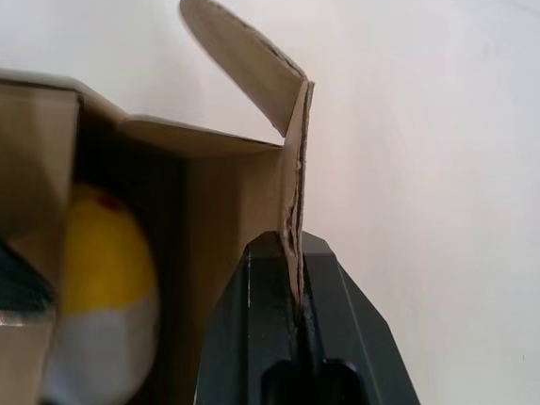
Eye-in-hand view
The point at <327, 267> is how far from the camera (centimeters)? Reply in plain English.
Maybe 6.9cm.
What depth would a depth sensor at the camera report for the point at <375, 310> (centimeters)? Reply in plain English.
Roughly 6.4cm.
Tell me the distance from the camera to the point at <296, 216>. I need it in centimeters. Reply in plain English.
7.0cm, roughly.
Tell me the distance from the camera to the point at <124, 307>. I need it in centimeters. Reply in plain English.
Roughly 11.3cm.
